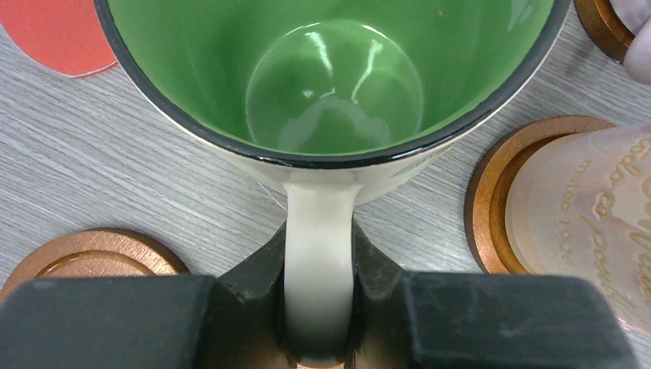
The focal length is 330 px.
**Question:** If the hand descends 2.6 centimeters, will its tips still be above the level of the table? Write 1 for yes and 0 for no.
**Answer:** 1

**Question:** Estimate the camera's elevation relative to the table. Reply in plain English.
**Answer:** It's 19 centimeters up.

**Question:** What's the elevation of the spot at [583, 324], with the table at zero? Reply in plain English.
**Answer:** Its height is 16 centimeters.

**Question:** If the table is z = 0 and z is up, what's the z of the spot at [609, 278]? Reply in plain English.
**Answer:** It's 8 centimeters up.

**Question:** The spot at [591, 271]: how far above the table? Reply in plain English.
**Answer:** Its height is 7 centimeters.

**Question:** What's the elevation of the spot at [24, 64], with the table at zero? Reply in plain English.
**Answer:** Its height is 0 centimeters.

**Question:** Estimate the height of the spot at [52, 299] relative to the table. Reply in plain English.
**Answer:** It's 15 centimeters up.

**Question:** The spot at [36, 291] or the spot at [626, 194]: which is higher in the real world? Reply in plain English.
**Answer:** It's the spot at [36, 291].

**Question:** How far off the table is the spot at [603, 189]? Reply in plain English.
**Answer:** It's 7 centimeters up.

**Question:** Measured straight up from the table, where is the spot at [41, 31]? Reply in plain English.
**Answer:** It's 0 centimeters up.

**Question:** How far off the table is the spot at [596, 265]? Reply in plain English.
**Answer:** It's 7 centimeters up.

